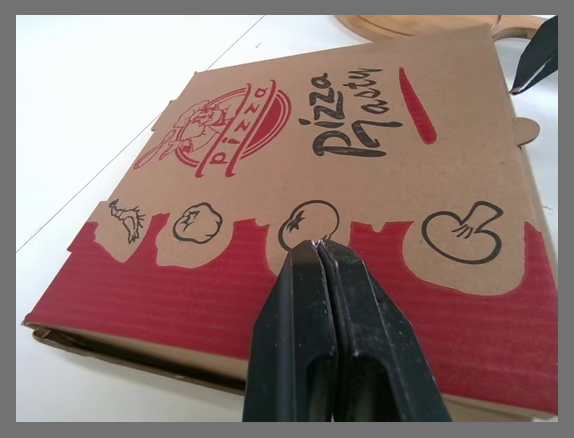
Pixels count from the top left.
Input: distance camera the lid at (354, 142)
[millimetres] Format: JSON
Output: {"result_mm": 136}
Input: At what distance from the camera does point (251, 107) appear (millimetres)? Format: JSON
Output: {"result_mm": 179}
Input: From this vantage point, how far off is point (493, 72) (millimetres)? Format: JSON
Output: {"result_mm": 146}
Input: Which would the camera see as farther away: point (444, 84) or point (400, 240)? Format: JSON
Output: {"result": "point (444, 84)"}
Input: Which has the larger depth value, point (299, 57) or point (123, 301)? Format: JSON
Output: {"result": "point (299, 57)"}
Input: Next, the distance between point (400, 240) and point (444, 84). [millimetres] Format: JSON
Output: {"result_mm": 86}
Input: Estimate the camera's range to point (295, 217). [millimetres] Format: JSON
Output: {"result_mm": 119}
